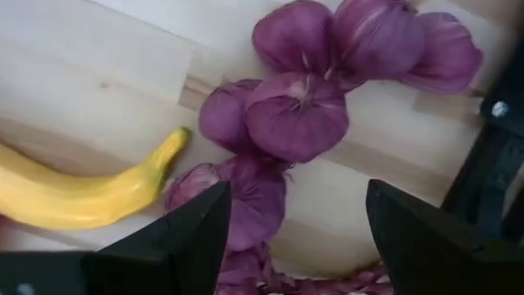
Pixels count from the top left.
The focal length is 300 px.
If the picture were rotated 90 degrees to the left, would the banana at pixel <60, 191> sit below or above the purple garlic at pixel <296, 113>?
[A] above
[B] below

[B] below

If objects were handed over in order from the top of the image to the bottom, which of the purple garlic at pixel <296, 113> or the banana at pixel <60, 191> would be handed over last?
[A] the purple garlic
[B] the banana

[B] the banana

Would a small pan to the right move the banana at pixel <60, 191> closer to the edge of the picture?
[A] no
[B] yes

[B] yes

